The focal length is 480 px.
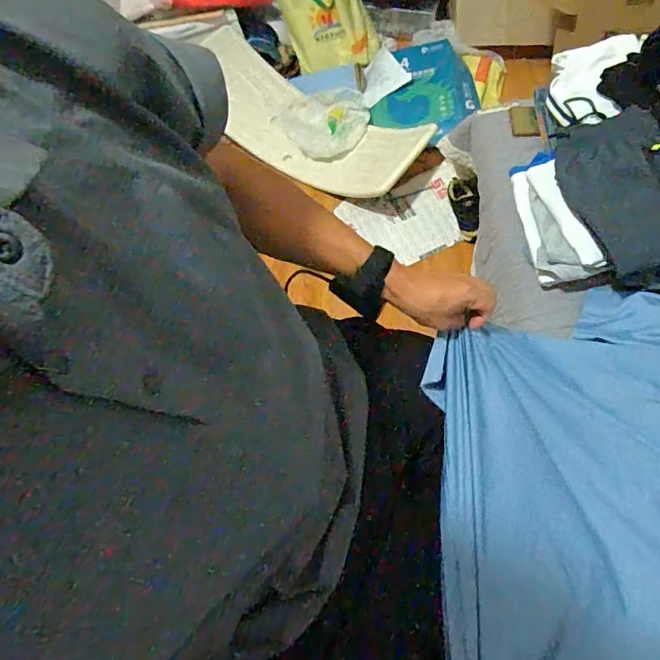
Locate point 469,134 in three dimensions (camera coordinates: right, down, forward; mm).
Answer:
(310, -429, 960)

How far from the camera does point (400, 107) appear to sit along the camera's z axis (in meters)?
1.410

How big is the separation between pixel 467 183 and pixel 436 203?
0.118 meters

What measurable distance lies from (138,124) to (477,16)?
148.0 cm

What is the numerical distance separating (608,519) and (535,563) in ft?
0.350

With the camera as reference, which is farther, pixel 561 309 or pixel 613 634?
pixel 561 309

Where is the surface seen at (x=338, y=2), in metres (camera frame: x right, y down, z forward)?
(0.030, -1.061, 1.414)

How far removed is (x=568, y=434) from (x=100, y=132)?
0.572 metres

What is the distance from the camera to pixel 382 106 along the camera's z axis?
56.55 inches

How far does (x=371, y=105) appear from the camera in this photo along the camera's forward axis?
146.3cm

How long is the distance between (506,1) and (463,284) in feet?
4.069

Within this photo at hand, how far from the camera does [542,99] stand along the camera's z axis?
2.584ft

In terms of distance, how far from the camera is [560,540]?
0.546 metres

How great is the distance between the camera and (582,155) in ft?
2.183

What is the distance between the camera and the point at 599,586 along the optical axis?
1.734 feet

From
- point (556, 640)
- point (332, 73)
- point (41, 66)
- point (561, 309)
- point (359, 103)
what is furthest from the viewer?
point (332, 73)

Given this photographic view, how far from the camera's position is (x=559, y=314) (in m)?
0.678

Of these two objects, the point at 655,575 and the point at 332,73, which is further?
the point at 332,73

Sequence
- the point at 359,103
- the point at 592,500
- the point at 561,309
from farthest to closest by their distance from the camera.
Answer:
the point at 359,103
the point at 561,309
the point at 592,500

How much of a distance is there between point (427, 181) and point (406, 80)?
0.378 meters

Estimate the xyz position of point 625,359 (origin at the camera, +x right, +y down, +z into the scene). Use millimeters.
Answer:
(405, 40, 606)

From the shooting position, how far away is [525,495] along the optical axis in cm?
56.1

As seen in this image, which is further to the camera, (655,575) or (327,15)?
(327,15)
